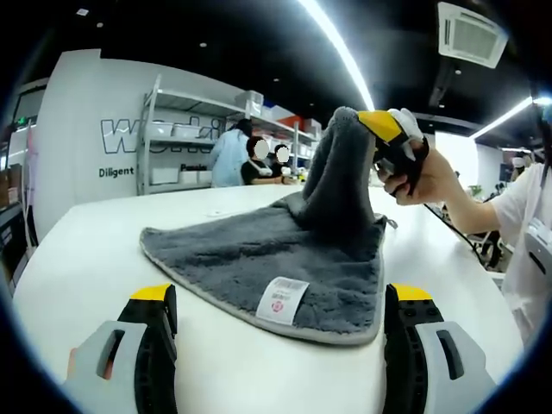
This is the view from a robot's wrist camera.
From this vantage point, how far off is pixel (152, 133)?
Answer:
1.67 m
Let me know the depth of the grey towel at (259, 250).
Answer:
0.20 m
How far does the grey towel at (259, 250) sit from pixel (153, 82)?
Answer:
2.91 m
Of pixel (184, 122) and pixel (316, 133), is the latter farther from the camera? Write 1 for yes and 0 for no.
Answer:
1
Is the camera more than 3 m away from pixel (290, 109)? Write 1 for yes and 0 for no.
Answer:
1
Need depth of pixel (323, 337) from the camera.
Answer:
0.10 m
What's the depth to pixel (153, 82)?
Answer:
1.66 m
